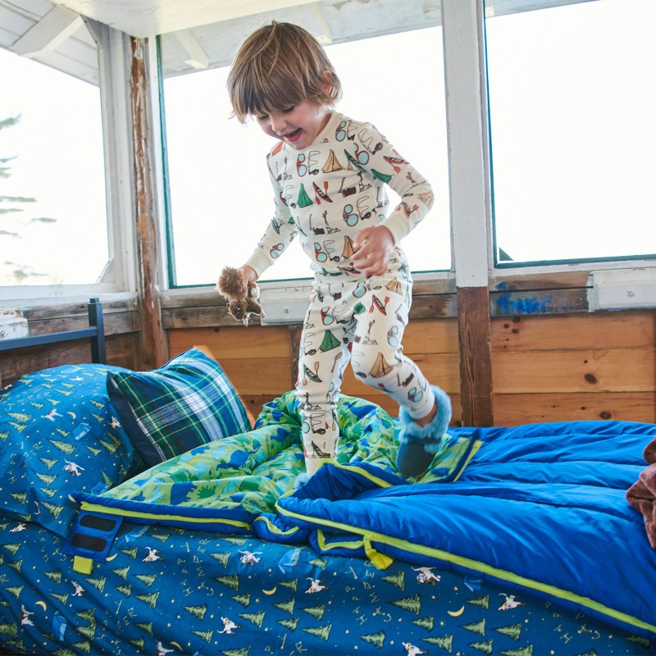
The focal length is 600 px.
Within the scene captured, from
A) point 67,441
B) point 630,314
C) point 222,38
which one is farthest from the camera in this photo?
point 222,38

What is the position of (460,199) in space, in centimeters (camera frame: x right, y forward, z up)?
(47, 212, 45)

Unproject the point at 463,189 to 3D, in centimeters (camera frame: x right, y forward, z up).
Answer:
(48, 212, 49)

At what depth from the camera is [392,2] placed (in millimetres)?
2232

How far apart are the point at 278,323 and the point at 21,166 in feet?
3.39

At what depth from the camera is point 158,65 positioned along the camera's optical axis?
8.34ft

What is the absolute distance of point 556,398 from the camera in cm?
210

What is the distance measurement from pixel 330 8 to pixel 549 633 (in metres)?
2.19

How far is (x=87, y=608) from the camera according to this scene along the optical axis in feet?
3.91

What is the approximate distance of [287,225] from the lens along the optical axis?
1712mm

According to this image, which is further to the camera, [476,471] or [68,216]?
[68,216]

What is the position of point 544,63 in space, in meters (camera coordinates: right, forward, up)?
(0.77, 2.13, 0.94)

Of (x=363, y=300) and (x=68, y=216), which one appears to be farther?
(x=68, y=216)

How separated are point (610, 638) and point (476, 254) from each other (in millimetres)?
1391

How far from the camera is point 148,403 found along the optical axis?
1551mm

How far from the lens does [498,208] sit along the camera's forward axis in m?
2.22

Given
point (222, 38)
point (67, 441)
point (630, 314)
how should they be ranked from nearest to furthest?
point (67, 441), point (630, 314), point (222, 38)

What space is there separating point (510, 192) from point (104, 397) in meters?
1.56

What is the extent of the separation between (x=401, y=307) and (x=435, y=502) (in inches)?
18.1

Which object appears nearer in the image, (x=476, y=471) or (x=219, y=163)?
(x=476, y=471)

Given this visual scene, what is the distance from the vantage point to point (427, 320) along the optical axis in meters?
2.22

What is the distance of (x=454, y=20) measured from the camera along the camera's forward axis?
2.08 m

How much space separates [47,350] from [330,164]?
115cm
